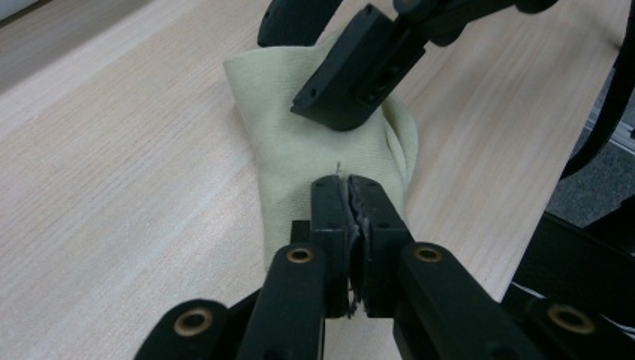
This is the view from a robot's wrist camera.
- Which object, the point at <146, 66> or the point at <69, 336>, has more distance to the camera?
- The point at <146, 66>.
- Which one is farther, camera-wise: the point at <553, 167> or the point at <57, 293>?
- The point at <553, 167>.
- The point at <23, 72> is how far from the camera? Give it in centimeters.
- ~14.1 centimetres.
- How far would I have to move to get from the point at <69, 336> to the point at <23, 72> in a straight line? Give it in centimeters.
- ~11.5 centimetres.
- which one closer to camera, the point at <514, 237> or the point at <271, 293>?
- The point at <271, 293>.
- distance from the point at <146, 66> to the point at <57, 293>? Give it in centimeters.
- ~9.9 centimetres.
